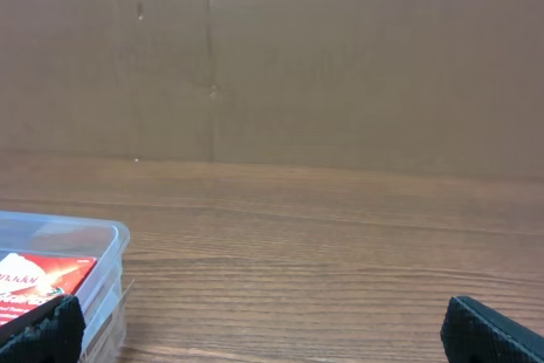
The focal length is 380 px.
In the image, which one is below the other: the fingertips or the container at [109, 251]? the fingertips
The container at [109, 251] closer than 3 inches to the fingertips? no
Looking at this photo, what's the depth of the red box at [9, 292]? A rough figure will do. roughly 10 inches
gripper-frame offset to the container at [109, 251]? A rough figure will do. left by 4 inches, down by 3 inches and forward by 5 inches
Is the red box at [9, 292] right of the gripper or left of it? left
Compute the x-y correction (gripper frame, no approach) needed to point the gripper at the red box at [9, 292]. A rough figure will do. left by 6 inches and down by 4 inches
